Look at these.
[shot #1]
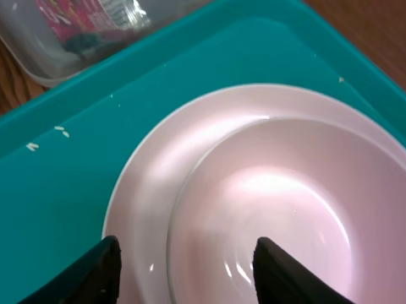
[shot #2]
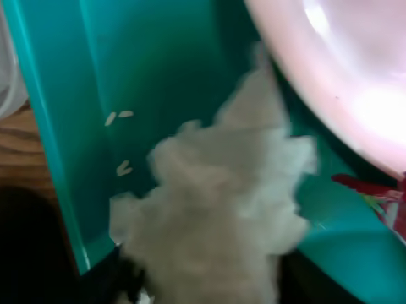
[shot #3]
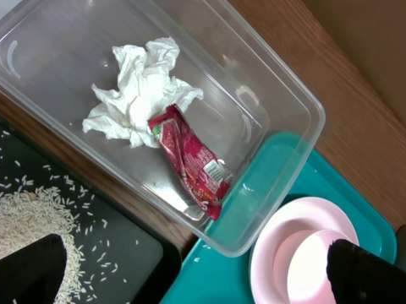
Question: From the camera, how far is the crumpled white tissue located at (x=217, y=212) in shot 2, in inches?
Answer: Approx. 2.8 in

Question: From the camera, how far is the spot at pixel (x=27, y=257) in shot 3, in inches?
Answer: Approx. 2.9 in

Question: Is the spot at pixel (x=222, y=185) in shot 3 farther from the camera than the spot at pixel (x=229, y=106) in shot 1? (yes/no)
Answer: Yes

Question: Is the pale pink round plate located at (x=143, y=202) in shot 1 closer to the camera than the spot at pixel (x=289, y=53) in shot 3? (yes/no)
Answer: Yes

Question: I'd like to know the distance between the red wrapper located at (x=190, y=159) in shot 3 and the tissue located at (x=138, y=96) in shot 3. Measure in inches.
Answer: Approx. 3.5 in

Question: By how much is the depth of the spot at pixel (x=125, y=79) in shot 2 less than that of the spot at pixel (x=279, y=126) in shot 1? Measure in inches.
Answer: 2.9 in

